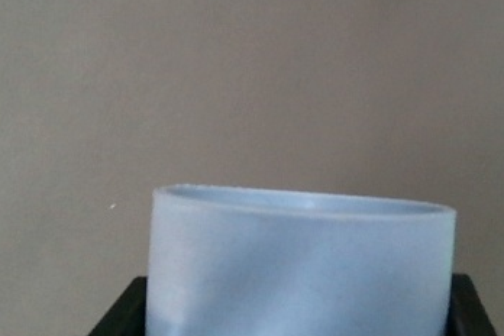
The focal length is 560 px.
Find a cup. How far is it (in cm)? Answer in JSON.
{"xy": [299, 304], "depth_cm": 10.6}
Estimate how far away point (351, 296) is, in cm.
10.8
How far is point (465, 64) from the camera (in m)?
0.513
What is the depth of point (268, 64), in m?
0.515
